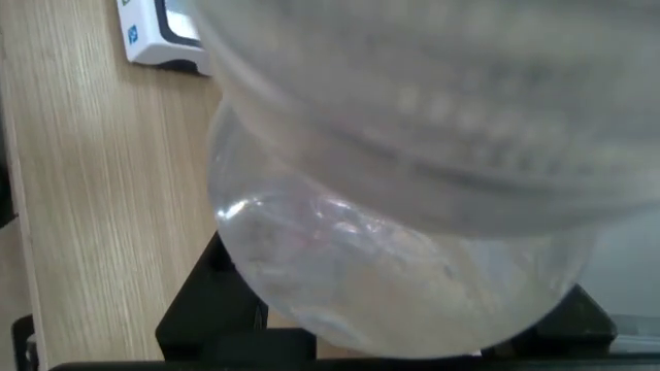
[request] what is distance between the spot at 27,333 and the spot at 79,145
Report lengths in centimetres. No need to be exact.
[reply] 19 centimeters
[request] What's the depth to the spot at 174,37 in centimetres? No need to be exact.
[reply] 37 centimeters
[request] In this picture, how far from the camera is the spot at 85,123 in centimetres? No need to be exact.
[reply] 34 centimeters
[request] Which is the far one, the spot at 150,163 or the spot at 79,145?
[reply] The spot at 150,163
[request] Is the distance from the camera to the spot at 183,162 smaller than the distance from the camera to the spot at 32,154?
[reply] No
[request] The spot at 27,333 is how far from the camera in centimetres? No need to be exact.
[reply] 32 centimeters
